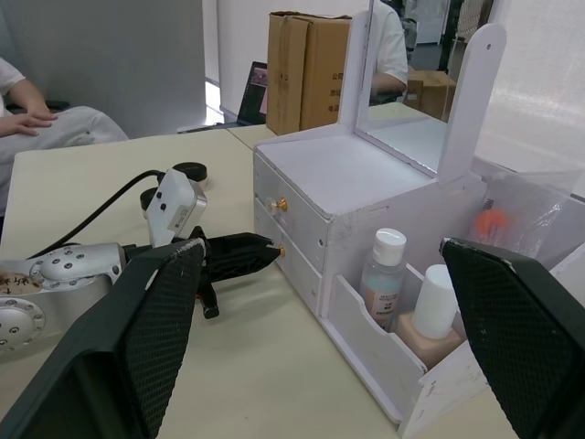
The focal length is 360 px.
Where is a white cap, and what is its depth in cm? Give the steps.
Position in the image: (390, 241)
Edge pixels: (384, 265), (393, 230)
Size in pixels = sqrt((393 - 384)**2 + (265 - 230)**2) = 36 px
Physical size ~ 2.7 cm
Distance = focal length * physical size / size in pixels = 360 * 2.7 / 36 = 27.0 cm
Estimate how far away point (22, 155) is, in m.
0.620
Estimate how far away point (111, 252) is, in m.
0.282
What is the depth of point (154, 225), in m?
0.283
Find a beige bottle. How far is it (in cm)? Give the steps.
Position in the image: (425, 329)
Edge pixels: (419, 297), (461, 343)
Size in pixels = sqrt((461 - 419)**2 + (343 - 297)**2) = 62 px
Physical size ~ 3.8 cm
Distance = focal length * physical size / size in pixels = 360 * 3.8 / 62 = 22.1 cm
